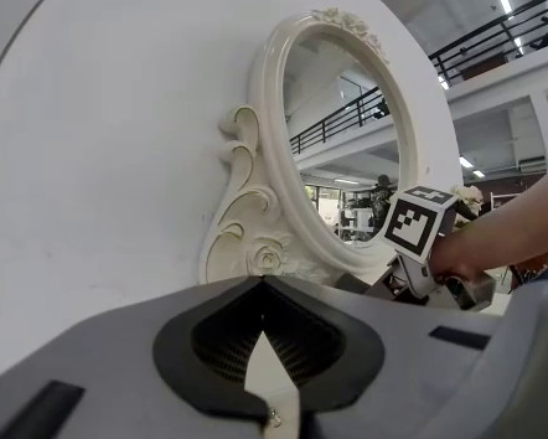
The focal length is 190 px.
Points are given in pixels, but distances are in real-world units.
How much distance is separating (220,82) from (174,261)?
31.7cm

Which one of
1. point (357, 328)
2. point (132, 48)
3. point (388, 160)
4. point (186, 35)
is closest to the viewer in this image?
point (357, 328)

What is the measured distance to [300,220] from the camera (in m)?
0.295

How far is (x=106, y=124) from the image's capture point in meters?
0.199

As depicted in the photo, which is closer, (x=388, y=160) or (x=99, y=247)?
(x=99, y=247)

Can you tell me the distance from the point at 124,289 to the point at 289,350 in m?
0.275

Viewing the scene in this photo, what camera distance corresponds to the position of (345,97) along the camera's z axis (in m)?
0.416

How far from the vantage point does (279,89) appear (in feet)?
0.865

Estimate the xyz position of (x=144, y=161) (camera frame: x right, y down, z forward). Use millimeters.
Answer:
(-196, -80, 235)

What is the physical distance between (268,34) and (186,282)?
53.5cm

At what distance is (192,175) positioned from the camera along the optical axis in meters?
0.270

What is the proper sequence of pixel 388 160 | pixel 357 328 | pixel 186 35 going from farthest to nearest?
1. pixel 388 160
2. pixel 186 35
3. pixel 357 328

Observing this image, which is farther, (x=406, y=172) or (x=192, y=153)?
(x=406, y=172)

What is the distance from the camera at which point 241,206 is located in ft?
0.869

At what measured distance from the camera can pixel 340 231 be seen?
0.387 m

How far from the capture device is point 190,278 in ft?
0.920

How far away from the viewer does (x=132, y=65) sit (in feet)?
0.649

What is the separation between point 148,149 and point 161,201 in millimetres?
84

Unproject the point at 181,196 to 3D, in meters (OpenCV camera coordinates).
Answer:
(-0.141, -0.031, 0.265)

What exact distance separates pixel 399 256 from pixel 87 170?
437mm

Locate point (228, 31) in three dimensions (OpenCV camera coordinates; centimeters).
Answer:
(-9.1, -38.4, 25.9)

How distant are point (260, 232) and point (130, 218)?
0.644 ft
